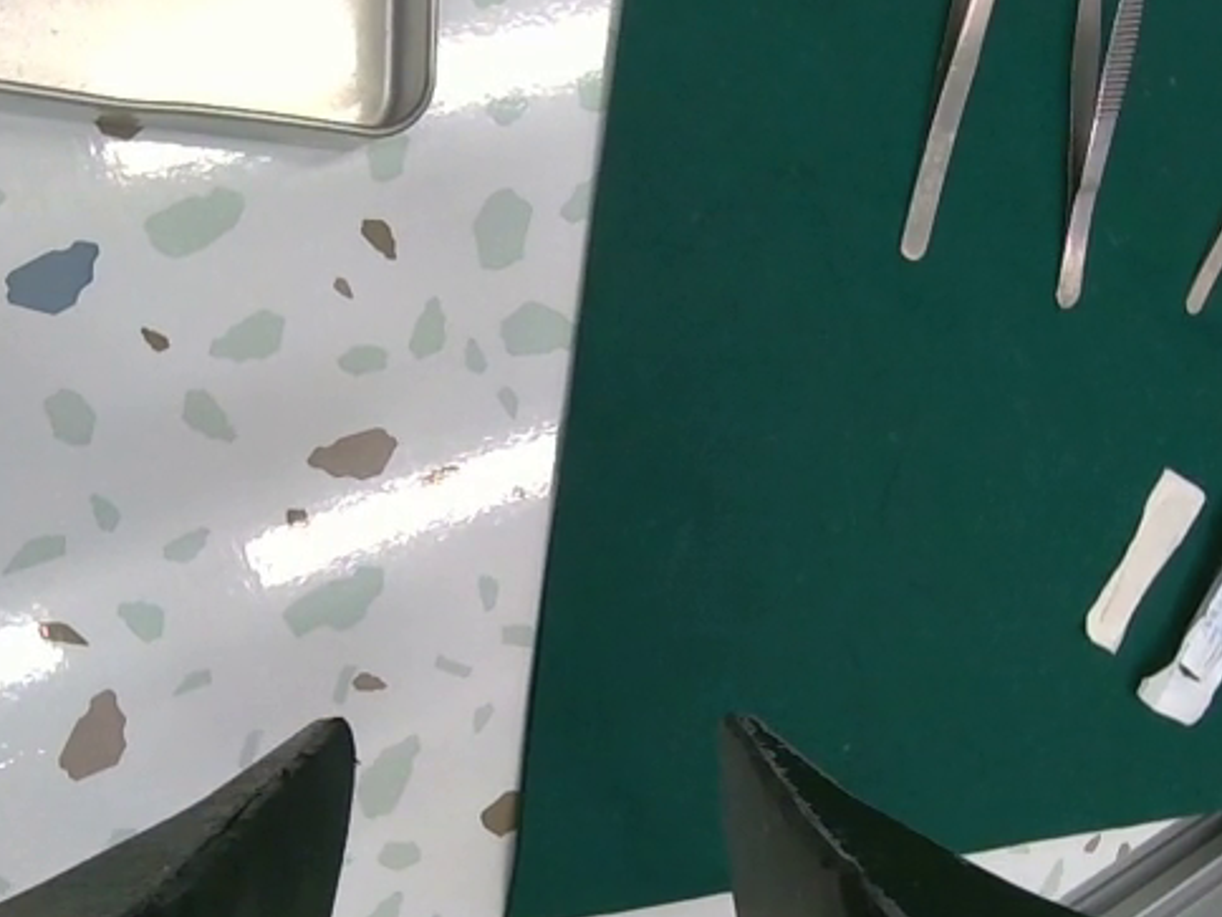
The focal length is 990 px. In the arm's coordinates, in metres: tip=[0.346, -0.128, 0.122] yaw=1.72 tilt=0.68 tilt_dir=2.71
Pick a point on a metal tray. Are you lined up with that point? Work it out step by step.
Metal tray: pixel (263, 39)
Going straight down, the gripper lands at: (373, 547)
Error right in the picture ≈ -0.018 m
Error up in the picture ≈ 0.111 m
Picture right, in the arm's axes = (cos(yaw), sin(yaw)) = (cos(1.72), sin(1.72)) = (-0.149, 0.989)
Picture up, in the arm's axes = (-sin(yaw), cos(yaw)) = (-0.989, -0.149)
Move = error right * picture right + error up * picture up = -0.018 * (-0.149, 0.989) + 0.111 * (-0.989, -0.149) = (-0.107, -0.034) m
Goal = tip + move = (0.346, -0.128) + (-0.107, -0.034) = (0.239, -0.162) m
Length of the move = sqrt((-0.107)^2 + (-0.034)^2) = 0.112 m
Lined up (within 0.02 m)? 0.112 >= 0.02, so no
